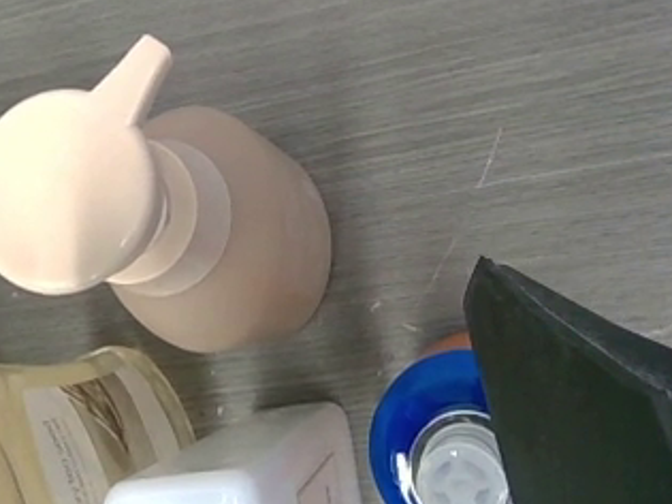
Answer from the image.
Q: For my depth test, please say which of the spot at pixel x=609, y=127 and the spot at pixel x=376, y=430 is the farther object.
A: the spot at pixel x=609, y=127
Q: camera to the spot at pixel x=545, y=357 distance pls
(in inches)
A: 4.7 inches
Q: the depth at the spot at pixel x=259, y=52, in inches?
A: 15.5 inches
